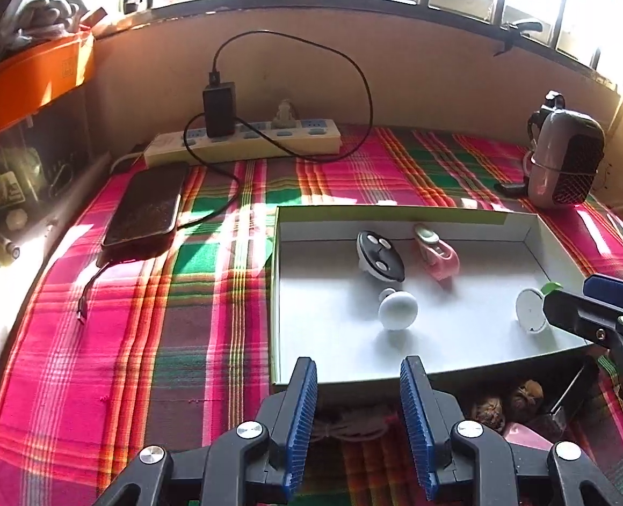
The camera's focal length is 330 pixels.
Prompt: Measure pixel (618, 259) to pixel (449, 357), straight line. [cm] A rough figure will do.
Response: 31 centimetres

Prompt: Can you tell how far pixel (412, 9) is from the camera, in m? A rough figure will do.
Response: 0.39 metres

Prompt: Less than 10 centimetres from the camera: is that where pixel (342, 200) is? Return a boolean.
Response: false

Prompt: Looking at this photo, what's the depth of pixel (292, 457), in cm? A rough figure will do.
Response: 7 centimetres

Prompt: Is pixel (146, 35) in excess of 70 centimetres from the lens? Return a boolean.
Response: false

